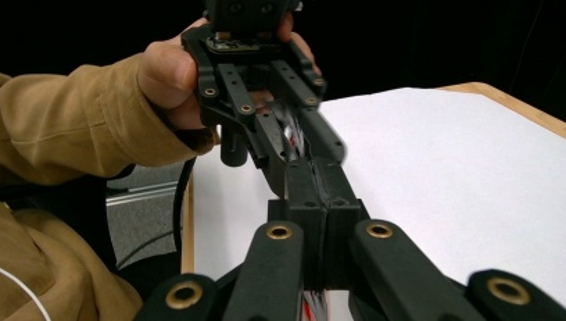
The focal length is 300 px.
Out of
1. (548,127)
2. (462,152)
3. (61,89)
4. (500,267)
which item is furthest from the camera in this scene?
(548,127)

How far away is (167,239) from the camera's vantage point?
1.126 meters

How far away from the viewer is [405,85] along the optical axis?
1.396 meters

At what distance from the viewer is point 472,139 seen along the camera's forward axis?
1.380 feet

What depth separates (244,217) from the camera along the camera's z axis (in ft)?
1.073

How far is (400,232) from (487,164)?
384 mm

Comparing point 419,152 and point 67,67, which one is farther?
point 67,67

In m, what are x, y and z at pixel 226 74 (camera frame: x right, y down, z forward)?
(-0.033, -0.050, 0.175)

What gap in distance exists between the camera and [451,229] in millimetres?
299

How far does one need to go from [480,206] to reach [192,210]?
0.319m

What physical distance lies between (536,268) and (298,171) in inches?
11.33

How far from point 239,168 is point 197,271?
15.0 centimetres

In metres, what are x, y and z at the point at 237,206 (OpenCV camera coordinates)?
(-0.051, 0.052, 0.341)

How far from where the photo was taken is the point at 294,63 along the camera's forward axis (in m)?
0.189

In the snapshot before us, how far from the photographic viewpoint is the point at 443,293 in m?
0.051

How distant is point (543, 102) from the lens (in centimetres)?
134.8

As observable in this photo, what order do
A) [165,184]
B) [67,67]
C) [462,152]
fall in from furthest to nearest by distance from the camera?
[165,184] → [67,67] → [462,152]

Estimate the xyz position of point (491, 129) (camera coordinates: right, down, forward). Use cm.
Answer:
(30.6, -4.5, 43.7)

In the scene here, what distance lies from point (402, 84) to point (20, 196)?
139.9cm

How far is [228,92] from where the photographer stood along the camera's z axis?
168 millimetres

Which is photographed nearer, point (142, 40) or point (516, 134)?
point (516, 134)

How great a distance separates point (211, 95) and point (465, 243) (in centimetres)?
27.1
